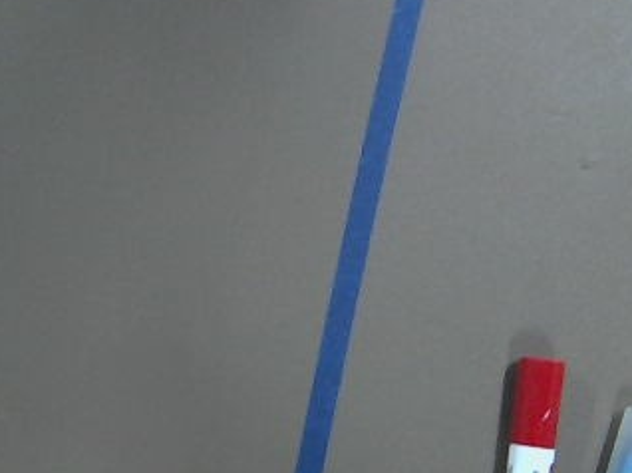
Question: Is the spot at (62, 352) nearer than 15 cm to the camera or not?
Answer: No.

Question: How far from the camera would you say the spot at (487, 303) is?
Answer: 0.341 m.

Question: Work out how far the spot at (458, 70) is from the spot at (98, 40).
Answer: 0.136 m.

